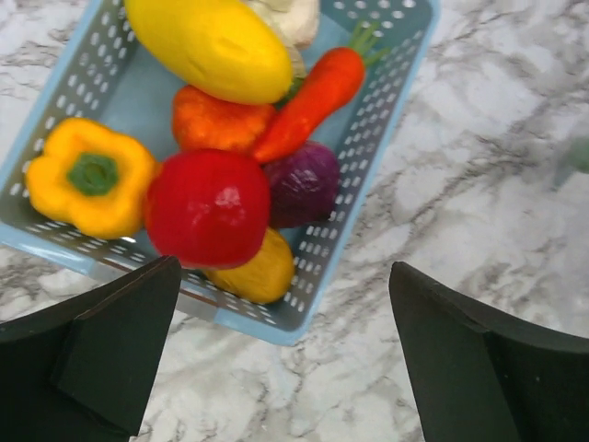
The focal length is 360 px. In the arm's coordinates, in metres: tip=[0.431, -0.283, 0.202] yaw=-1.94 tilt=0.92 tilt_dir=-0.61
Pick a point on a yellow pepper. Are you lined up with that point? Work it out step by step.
Yellow pepper: pixel (90, 177)
Spot straight below the gripper: (250, 257)
Error right in the image ≈ -0.092 m
Error up in the image ≈ 0.050 m
Image right, in the arm's axes = (cos(yaw), sin(yaw)) = (cos(-1.94), sin(-1.94)) = (-0.361, -0.933)
Image up, in the arm's axes = (-sin(yaw), cos(yaw)) = (0.933, -0.361)
Move = error right × image right + error up × image up = -0.092 × (-0.361, -0.933) + 0.050 × (0.933, -0.361) = (0.080, 0.068) m
New position = tip + move = (0.431, -0.283) + (0.080, 0.068) = (0.511, -0.215) m
Length of the move = √(0.080² + 0.068²) = 0.105 m
Lined up (within 0.02 m)? 0.105 ≥ 0.02, so no
